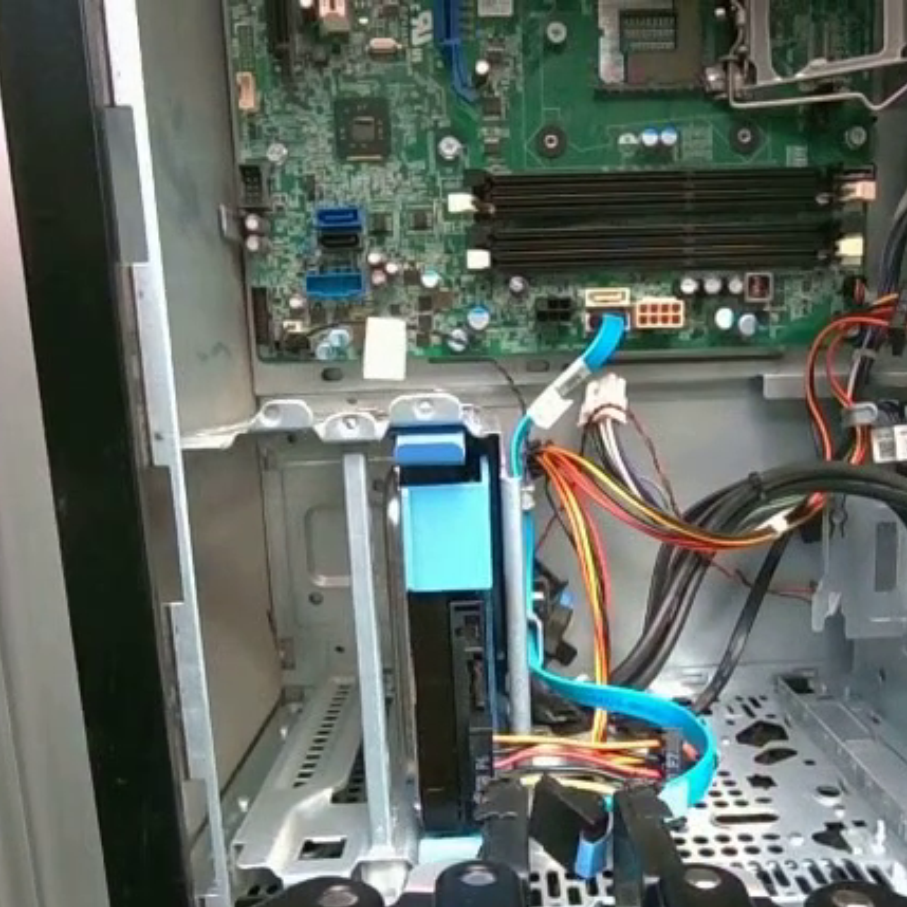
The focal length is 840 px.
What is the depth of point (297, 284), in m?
0.332
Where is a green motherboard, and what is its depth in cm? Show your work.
Pixel: (478, 170)
Edge pixels: (241, 181), (866, 168)
Span in pixels = √((866 - 241)² + (181 - 168)²) = 625 px
Actual span ≈ 24.1 cm
Distance from the camera = focal length · actual span / span in pixels = 840 · 24.1 / 625 = 32.4 cm
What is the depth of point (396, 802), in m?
0.229
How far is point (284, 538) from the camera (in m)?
0.364
